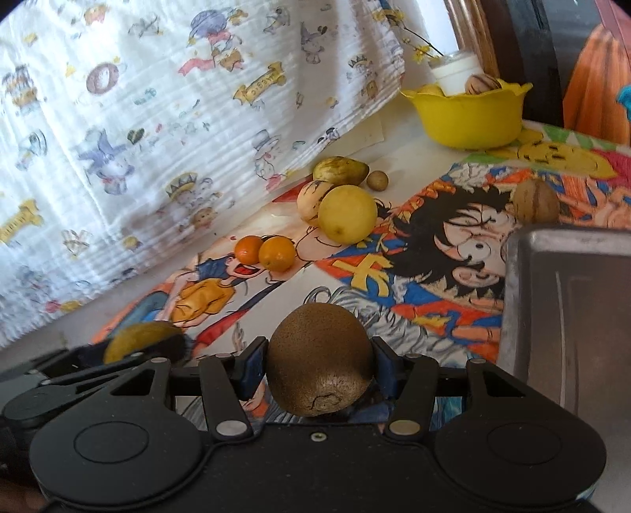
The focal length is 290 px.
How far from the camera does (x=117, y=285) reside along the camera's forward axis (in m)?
0.27

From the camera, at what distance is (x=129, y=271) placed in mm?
271

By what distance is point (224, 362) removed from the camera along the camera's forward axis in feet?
0.31

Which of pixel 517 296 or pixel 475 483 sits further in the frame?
pixel 517 296

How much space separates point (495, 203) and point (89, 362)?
1.305ft

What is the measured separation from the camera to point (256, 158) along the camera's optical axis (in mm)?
309

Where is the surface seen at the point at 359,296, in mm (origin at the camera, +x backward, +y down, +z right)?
(-215, 17, 30)

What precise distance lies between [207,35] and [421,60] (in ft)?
1.19

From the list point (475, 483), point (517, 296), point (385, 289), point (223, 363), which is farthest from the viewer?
point (385, 289)

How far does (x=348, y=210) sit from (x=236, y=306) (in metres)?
0.13

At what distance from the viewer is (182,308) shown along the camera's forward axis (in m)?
0.27

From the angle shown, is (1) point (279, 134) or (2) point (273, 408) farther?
(1) point (279, 134)

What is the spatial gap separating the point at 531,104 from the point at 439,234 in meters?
0.64

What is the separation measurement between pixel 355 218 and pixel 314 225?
75 mm

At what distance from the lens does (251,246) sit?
0.30m

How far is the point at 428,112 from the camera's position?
1.209 feet

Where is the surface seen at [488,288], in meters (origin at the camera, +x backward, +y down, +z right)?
(-0.184, 0.012, 0.119)

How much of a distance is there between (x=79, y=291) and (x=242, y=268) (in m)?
0.19

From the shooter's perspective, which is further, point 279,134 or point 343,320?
point 279,134

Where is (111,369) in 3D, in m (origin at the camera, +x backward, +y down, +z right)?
(-0.122, 0.051, -0.110)

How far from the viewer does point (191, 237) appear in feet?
0.99

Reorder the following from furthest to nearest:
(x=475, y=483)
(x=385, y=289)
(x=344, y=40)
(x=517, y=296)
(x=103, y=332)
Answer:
1. (x=344, y=40)
2. (x=103, y=332)
3. (x=385, y=289)
4. (x=517, y=296)
5. (x=475, y=483)

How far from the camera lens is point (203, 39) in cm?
21.5
